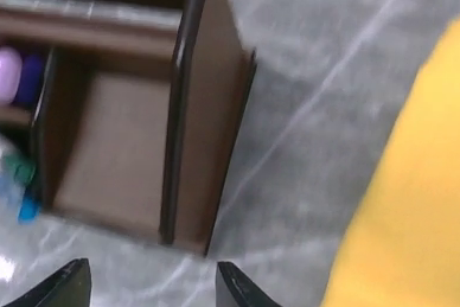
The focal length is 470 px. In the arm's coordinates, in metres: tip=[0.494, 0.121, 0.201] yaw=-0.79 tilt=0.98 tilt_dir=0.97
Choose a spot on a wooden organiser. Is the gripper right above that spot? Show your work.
Wooden organiser: at (129, 133)
Going straight down, the gripper lands at: (233, 258)
Gap right in the image ≈ -0.043 m
Gap up in the image ≈ 0.070 m
Image right, in the arm's axes = (cos(yaw), sin(yaw)) = (cos(-0.79), sin(-0.79)) = (0.704, -0.710)
Image up, in the arm's axes = (-sin(yaw), cos(yaw)) = (0.710, 0.704)
Move = gap right · image right + gap up · image up = -0.043 · (0.704, -0.710) + 0.070 · (0.710, 0.704) = (0.019, 0.080) m
Target = tip + move = (0.494, 0.121) + (0.019, 0.080) = (0.513, 0.201) m
Length of the move = √(0.019² + 0.080²) = 0.082 m
Lined up (within 0.02 m)? 0.082 ≥ 0.02, so no
